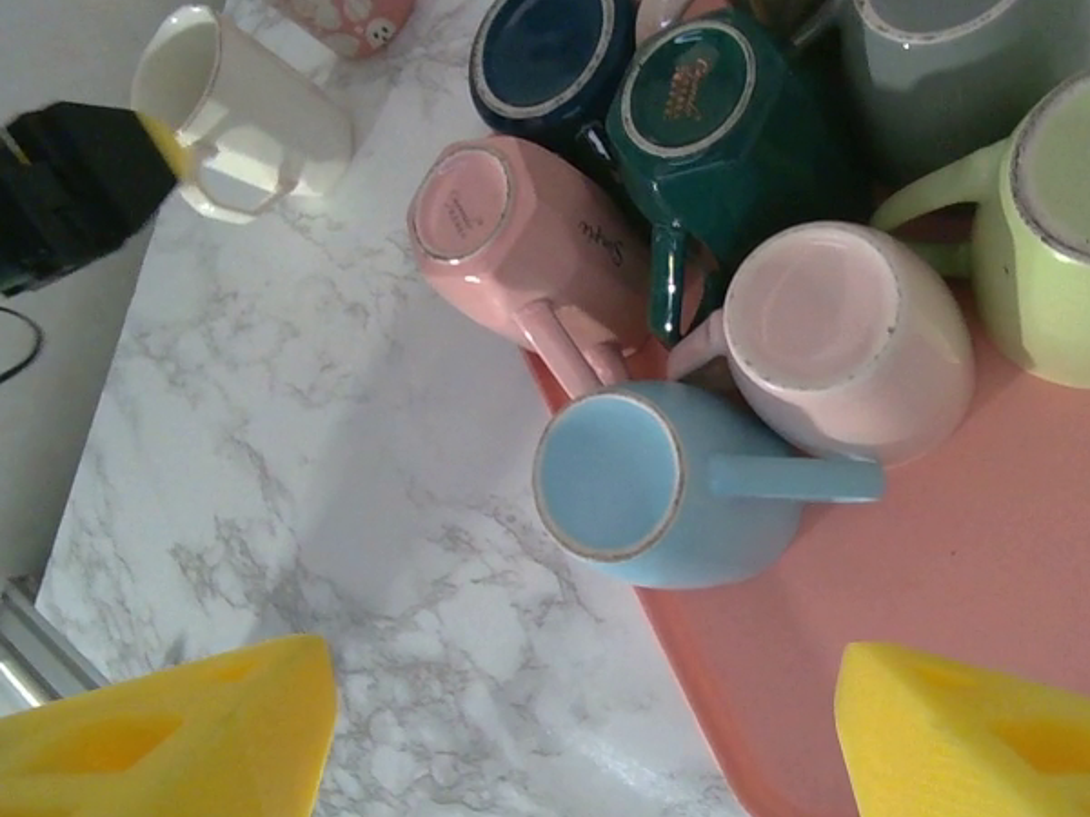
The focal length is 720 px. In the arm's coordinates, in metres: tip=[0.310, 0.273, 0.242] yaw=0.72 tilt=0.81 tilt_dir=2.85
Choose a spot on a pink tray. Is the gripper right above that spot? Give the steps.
Pink tray: at (945, 592)
Where the gripper would land: (863, 601)
Error right in the image: about 0.030 m
Error up in the image: about 0.004 m
Image right, in the arm's axes = (cos(yaw), sin(yaw)) = (cos(0.72), sin(0.72)) = (0.752, 0.659)
Image up, in the arm's axes = (-sin(yaw), cos(yaw)) = (-0.659, 0.752)
Move = error right * image right + error up * image up = 0.030 * (0.752, 0.659) + 0.004 * (-0.659, 0.752) = (0.020, 0.023) m
New position = tip + move = (0.310, 0.273) + (0.020, 0.023) = (0.330, 0.296) m
Distance to move = sqrt(0.020^2 + 0.023^2) = 0.030 m
Lined up (within 0.02 m)? 0.030 >= 0.02, so no
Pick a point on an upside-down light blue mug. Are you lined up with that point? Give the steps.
Upside-down light blue mug: at (663, 482)
Where the gripper would land: (863, 601)
Error right in the image: about -0.040 m
Error up in the image: about 0.039 m
Image right, in the arm's axes = (cos(yaw), sin(yaw)) = (cos(0.72), sin(0.72)) = (0.752, 0.659)
Image up, in the arm's axes = (-sin(yaw), cos(yaw)) = (-0.659, 0.752)
Move = error right * image right + error up * image up = -0.040 * (0.752, 0.659) + 0.039 * (-0.659, 0.752) = (-0.056, 0.003) m
New position = tip + move = (0.310, 0.273) + (-0.056, 0.003) = (0.254, 0.276) m
Distance to move = sqrt((-0.056)^2 + 0.003^2) = 0.056 m
Lined up (within 0.02 m)? 0.056 >= 0.02, so no
